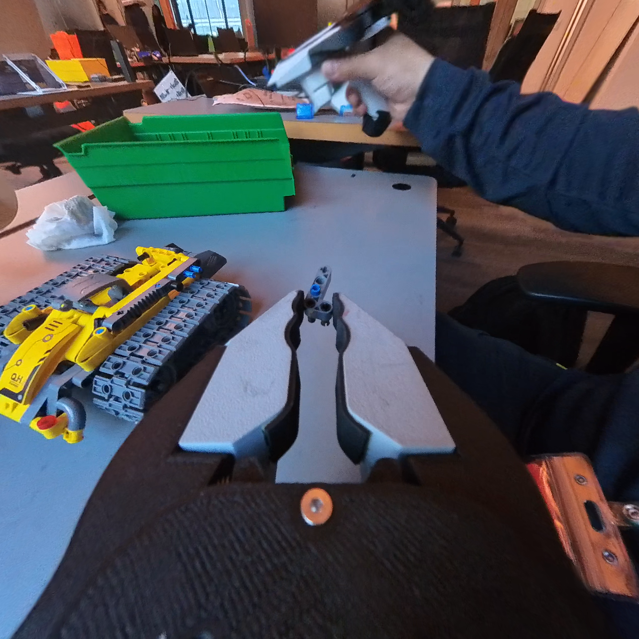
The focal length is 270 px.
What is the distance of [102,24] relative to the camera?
4.40 meters

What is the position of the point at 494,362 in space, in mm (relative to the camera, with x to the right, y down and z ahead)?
(209, 51, 320)

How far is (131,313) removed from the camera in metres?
0.18

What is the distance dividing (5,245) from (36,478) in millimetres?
375

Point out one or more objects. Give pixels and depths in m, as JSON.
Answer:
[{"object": "yellow tracked brick vehicle", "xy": [104, 331], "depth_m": 0.167}, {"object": "crumpled white tissue", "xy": [72, 223], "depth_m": 0.342}, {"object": "grey table", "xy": [356, 235], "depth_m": 0.373}, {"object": "bin", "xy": [186, 173], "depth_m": 0.370}, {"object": "black chair armrest", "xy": [580, 283], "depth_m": 0.351}]

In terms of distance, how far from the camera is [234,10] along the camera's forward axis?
15.665 ft

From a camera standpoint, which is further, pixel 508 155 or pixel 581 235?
pixel 581 235

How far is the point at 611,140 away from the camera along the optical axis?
0.25m

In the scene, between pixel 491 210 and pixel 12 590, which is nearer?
pixel 12 590

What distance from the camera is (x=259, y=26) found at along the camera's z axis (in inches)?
35.37

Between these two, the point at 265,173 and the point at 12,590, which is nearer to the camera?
the point at 12,590

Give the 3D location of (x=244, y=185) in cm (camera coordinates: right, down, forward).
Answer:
(-10.9, -19.6, 39.1)

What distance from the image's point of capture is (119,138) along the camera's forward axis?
0.46 metres

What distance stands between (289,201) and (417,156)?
329 millimetres

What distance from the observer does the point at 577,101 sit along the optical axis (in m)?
4.03

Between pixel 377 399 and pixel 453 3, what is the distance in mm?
7616

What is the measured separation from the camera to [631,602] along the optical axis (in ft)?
0.45

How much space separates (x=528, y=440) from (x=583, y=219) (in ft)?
0.80
